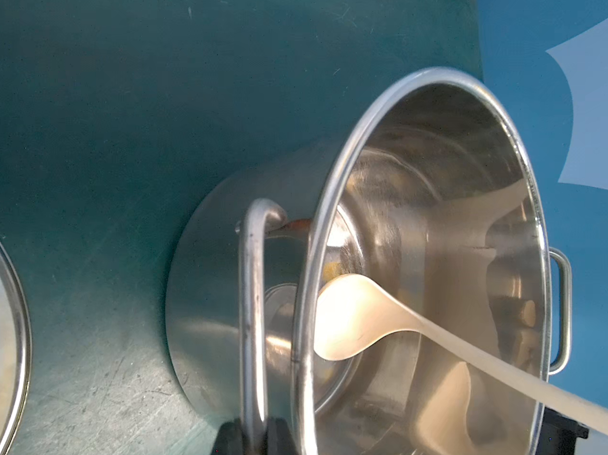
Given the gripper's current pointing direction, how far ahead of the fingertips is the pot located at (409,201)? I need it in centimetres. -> about 21.6 centimetres
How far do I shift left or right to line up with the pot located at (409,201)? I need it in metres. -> right by 0.139 metres
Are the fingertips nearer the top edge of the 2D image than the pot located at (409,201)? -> no
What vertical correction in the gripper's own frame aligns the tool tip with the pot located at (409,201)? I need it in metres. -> down by 0.023 metres
